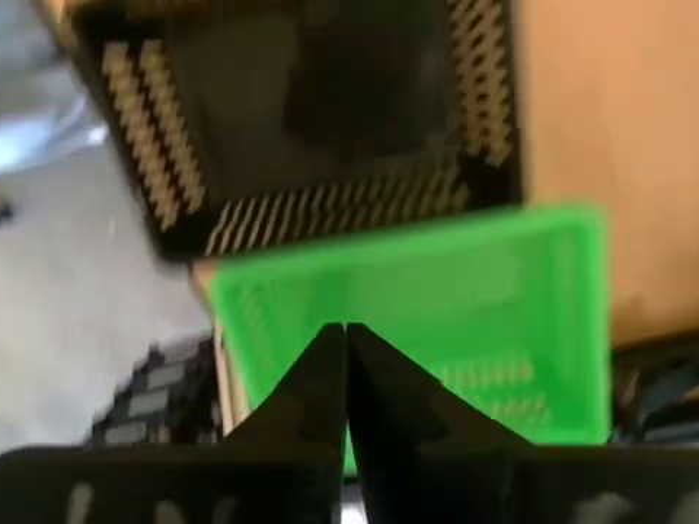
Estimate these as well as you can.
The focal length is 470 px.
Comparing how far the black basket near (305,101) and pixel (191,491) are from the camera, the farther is the black basket near (305,101).
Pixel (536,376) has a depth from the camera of 25.8 cm.
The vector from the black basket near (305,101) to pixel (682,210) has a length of 21.2 cm.
